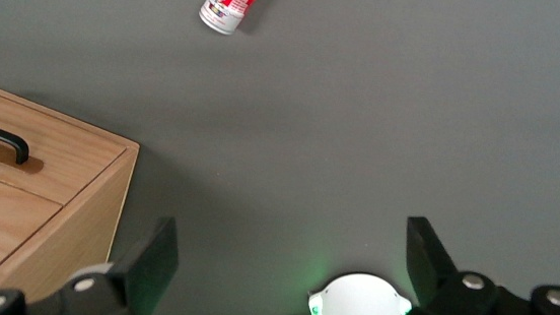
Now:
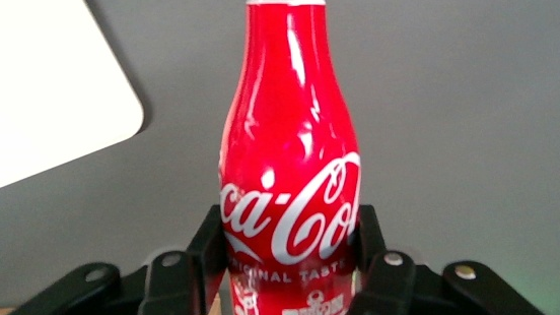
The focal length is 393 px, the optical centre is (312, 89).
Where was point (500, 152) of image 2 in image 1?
[429, 134]
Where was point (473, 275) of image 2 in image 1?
on the gripper
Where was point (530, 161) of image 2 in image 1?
[453, 154]
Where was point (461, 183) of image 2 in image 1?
[383, 146]
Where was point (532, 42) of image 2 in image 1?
[495, 43]
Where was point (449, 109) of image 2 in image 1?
[397, 72]
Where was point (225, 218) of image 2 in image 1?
on the gripper
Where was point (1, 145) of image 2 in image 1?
out of view
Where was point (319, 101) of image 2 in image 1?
moved
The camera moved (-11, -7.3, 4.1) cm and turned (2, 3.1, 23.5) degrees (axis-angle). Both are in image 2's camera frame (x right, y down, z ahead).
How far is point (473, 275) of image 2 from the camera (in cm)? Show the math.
In image 1: it moves with the camera, so can't triangulate
Estimated depth ≈ 9.6 cm
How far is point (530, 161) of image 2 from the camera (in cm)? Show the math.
In image 1: (453, 154)
Lens distortion: small
Without the rotation = (453, 154) rotated by (-2, -3.1, -23.5) degrees = (447, 110)
Parallax in x = 447 - 530 = -83 px
Pixels from centre = 447 - 312 = 135 px
Depth = (focal length × move right - pixels from centre × move ahead) / parallax = (393 × (-11) - 135 × 4.1) / (-83) = (-4323 - 553.5) / (-83) = -4876.5 / (-83) = 58.8 cm
